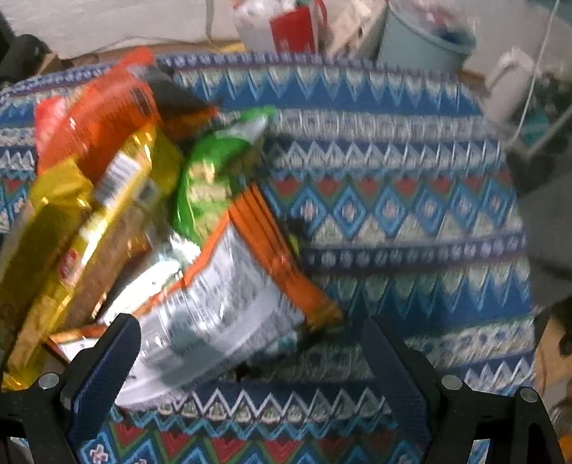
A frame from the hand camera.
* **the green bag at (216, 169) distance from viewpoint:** 19.7 cm.
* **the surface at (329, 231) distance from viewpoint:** 24.7 cm.
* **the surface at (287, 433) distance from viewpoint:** 17.4 cm.
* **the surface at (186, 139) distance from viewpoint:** 20.3 cm.
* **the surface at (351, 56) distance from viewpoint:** 69.2 cm.
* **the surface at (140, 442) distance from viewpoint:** 15.6 cm.
